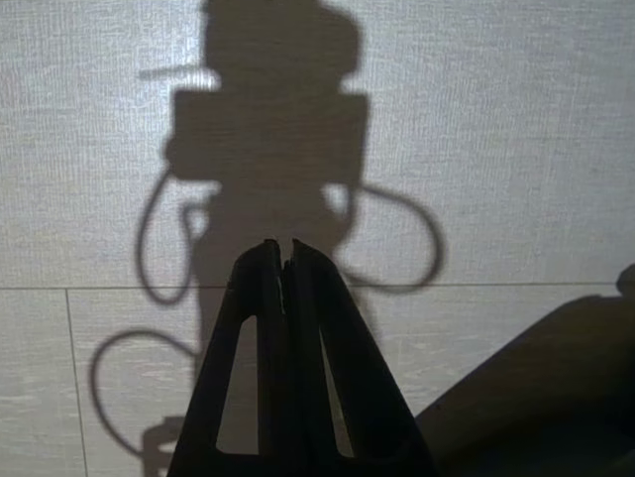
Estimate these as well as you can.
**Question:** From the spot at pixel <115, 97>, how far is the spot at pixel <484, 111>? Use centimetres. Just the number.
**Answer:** 24.5

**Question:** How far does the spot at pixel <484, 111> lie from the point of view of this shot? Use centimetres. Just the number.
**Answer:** 45.4

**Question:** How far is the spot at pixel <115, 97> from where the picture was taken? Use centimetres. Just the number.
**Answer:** 42.1

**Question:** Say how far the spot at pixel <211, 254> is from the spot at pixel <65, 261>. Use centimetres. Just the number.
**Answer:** 10.5

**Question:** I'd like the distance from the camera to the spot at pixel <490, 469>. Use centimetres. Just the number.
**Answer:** 48.5

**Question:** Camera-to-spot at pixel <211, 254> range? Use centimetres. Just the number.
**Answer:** 45.6

